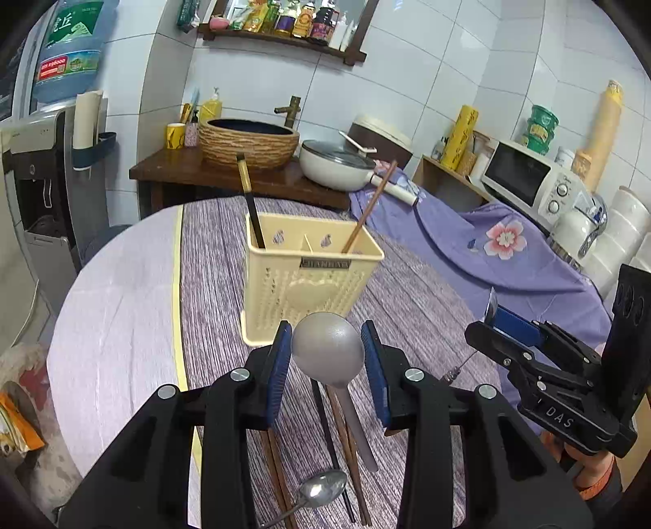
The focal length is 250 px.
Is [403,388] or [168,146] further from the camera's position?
[168,146]

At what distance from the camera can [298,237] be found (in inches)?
11.61

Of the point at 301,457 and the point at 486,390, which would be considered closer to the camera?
the point at 486,390

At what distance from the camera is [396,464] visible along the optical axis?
21.4 cm

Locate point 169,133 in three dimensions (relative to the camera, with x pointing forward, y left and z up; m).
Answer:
(0.789, 0.646, 0.536)

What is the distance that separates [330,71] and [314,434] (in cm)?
126.8

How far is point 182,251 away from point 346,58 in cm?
105.6

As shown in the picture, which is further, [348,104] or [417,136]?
[417,136]

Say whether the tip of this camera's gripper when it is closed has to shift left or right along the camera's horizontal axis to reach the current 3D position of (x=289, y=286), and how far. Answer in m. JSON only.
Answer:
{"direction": "left", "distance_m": 0.036}

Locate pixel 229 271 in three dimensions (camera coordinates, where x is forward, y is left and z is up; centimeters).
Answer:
(39.7, 16.0, -1.4)

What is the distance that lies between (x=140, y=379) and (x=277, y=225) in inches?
9.76

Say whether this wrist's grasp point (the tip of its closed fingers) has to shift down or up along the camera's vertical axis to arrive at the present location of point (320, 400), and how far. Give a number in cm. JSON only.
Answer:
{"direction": "down", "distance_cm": 12.7}

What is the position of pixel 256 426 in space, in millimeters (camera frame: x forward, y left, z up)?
(62, 21, -49)

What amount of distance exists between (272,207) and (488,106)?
1.272 m

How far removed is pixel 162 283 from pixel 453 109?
1.511 m

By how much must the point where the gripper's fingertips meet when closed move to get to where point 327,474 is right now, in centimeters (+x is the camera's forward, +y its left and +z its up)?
(5.1, -0.2, -17.4)

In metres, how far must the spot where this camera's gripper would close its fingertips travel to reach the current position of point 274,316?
0.162

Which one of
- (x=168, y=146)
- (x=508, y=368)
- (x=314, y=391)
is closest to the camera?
(x=508, y=368)

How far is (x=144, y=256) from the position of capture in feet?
1.148

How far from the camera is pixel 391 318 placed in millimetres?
420

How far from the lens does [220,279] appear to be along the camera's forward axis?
376mm

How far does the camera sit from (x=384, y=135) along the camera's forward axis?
3.023 feet

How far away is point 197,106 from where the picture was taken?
34.52 inches

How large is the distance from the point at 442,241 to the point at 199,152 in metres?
0.982

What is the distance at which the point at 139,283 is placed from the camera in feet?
1.012

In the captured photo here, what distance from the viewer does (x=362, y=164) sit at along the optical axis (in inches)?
31.49

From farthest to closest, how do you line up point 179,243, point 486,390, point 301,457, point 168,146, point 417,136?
point 417,136 > point 168,146 > point 179,243 > point 301,457 > point 486,390
